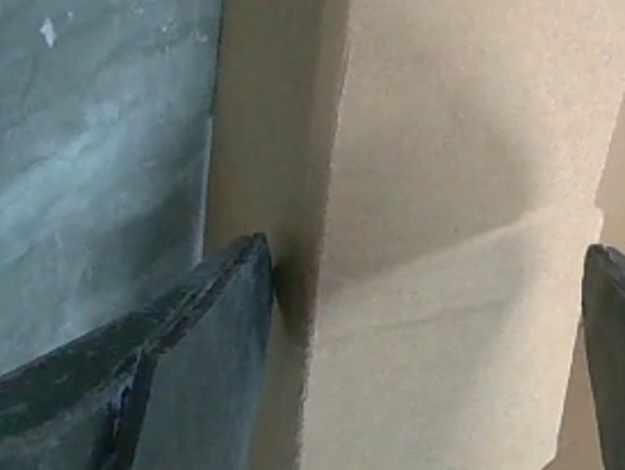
Compute the depth of point 151,389 in camera coordinates. A rough figure will do.
Answer: 9 cm
How far from the camera would you say point 158,322 is? A rough figure will do.
Answer: 11 cm
Determine whether point 217,302 or point 589,110 is closer to the camera.
Answer: Point 217,302
Which is farther away in this picture, point 103,404 or point 580,37?
Answer: Point 580,37
